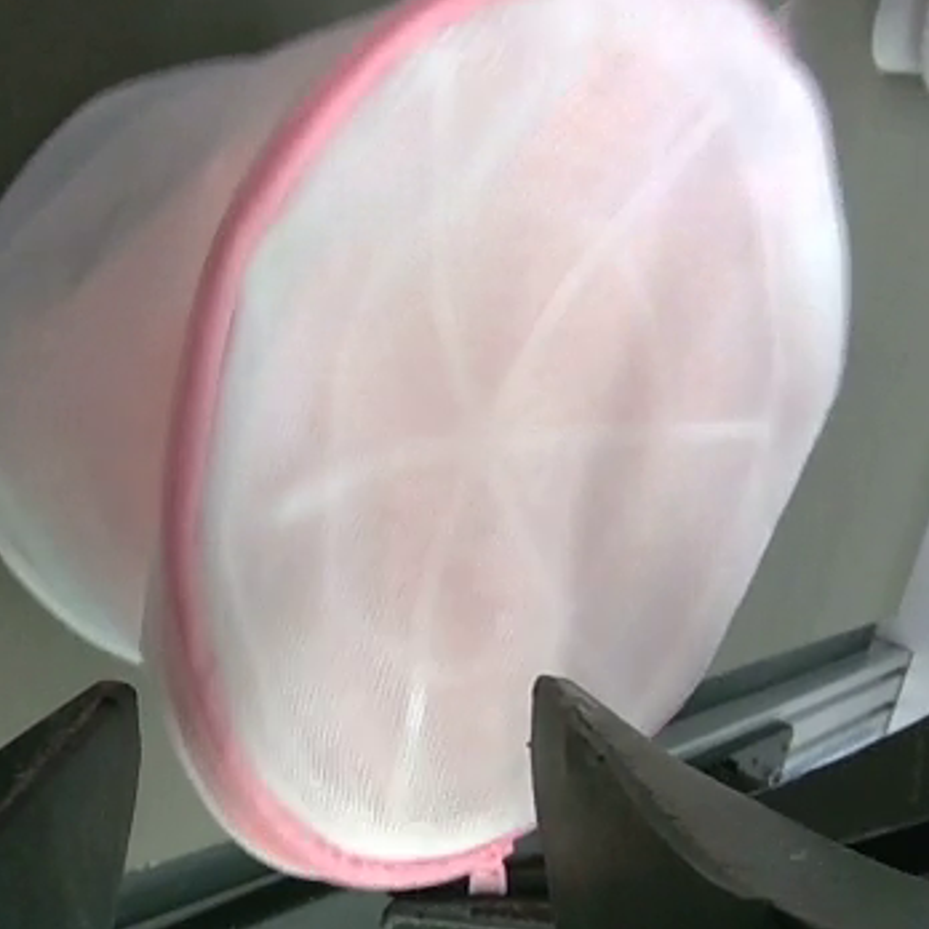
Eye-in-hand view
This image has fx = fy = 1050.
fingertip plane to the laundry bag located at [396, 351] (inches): 1.8
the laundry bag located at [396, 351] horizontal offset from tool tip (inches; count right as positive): +0.4
